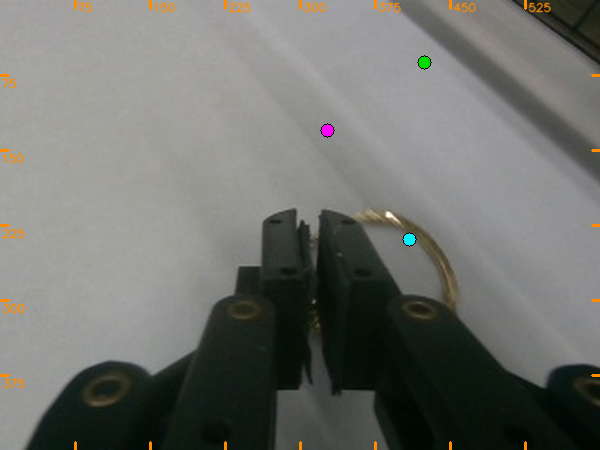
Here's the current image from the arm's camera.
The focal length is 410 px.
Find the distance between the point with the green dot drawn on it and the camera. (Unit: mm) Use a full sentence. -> The distance from the camera to the point with the green dot drawn on it is 154 mm.
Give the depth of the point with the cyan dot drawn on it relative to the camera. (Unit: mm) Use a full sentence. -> Seen from the camera, the point with the cyan dot drawn on it lies at a depth of 122 mm.
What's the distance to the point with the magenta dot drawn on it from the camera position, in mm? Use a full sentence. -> The depth of the point with the magenta dot drawn on it is 137 mm.
